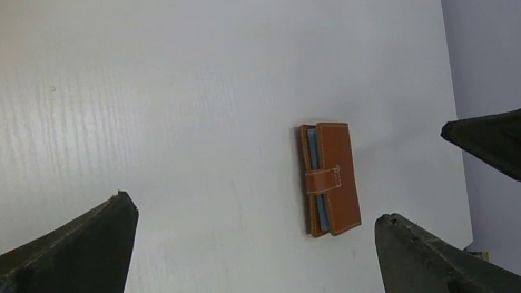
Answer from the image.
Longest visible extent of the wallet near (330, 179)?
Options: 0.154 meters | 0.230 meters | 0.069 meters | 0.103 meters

0.103 meters

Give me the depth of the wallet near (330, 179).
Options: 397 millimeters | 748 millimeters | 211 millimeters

397 millimeters

